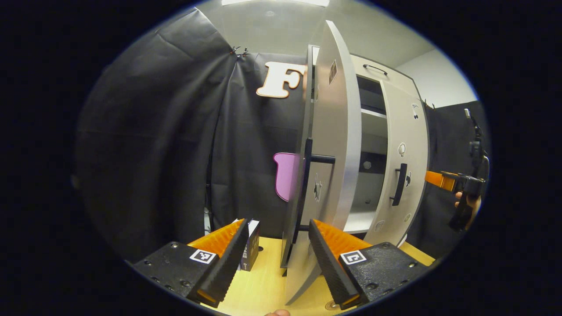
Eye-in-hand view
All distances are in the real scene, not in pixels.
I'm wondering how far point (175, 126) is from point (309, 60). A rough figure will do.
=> 0.53 meters.
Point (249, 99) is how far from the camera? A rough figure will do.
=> 0.65 meters.
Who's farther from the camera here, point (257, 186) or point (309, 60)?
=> Point (257, 186).
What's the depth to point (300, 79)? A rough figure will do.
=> 0.64 meters.
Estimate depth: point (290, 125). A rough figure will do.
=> 0.66 meters.
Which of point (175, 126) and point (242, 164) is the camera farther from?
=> Point (242, 164).
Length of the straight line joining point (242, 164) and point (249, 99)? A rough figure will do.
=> 0.38 meters.
